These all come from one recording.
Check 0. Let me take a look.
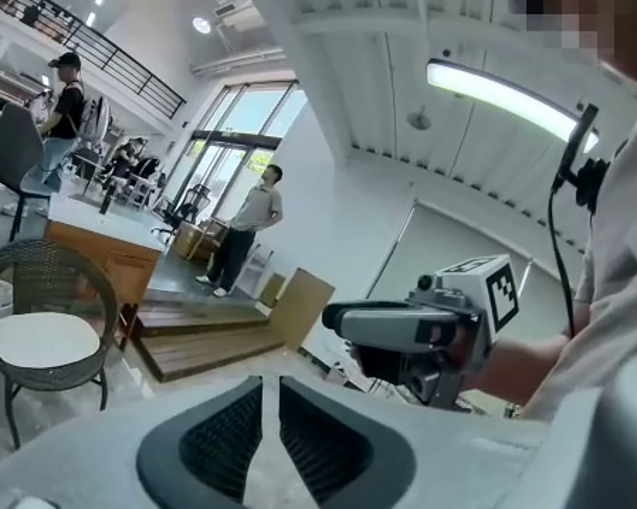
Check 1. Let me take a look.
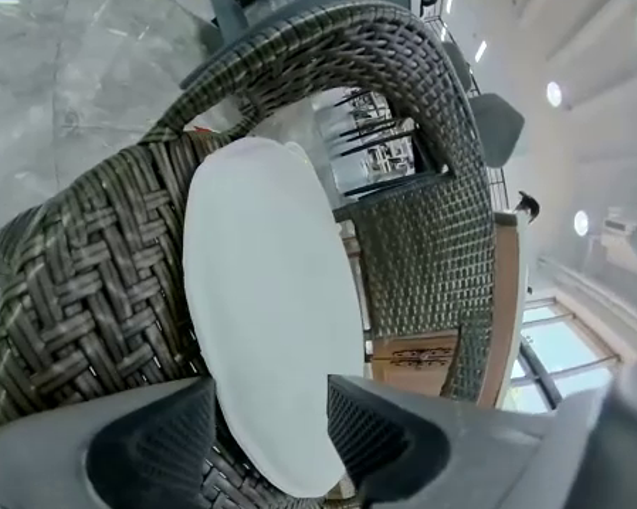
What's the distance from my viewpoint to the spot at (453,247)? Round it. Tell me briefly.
Maybe 0.4 m.
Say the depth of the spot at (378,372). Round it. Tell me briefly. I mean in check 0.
Close to 0.2 m.
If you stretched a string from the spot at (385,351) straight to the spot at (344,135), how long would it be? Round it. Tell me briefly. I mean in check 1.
I'd say 1.3 m.
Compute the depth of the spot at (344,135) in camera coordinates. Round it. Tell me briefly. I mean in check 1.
The spot at (344,135) sits about 1.3 m away.
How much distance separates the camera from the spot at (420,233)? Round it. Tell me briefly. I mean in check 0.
2.8 m or so.
